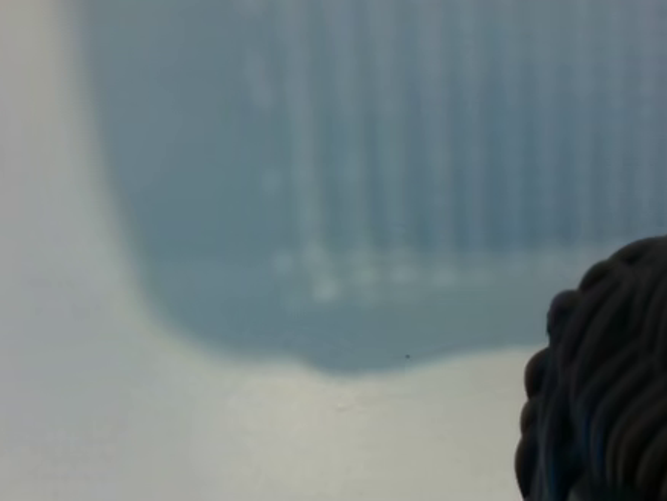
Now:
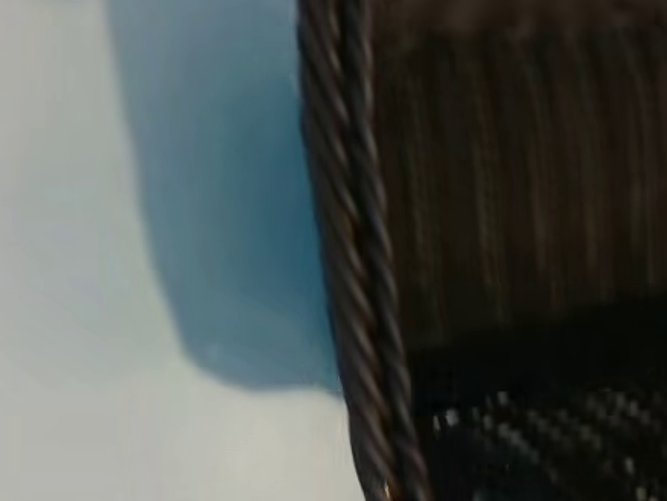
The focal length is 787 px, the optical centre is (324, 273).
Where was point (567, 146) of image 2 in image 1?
out of view
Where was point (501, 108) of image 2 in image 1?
out of view
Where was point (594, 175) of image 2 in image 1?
out of view
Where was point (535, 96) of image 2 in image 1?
out of view
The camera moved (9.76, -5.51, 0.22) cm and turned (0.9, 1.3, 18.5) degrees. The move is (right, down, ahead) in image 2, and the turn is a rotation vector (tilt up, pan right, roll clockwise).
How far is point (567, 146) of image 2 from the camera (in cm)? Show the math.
Match in image 1: out of view, so can't triangulate
Depth ≈ 34.0 cm
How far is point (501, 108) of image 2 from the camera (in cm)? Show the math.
Match in image 1: out of view, so can't triangulate
Depth ≈ 32.5 cm
